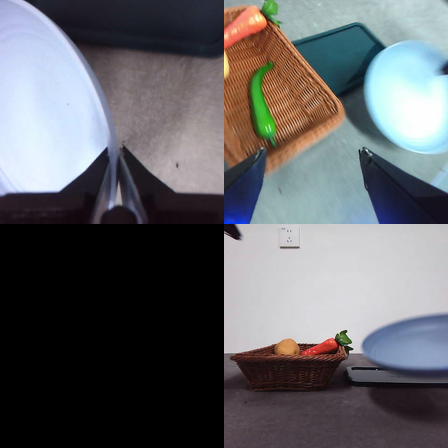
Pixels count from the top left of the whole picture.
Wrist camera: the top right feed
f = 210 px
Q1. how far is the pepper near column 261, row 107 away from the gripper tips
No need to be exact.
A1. 22 cm

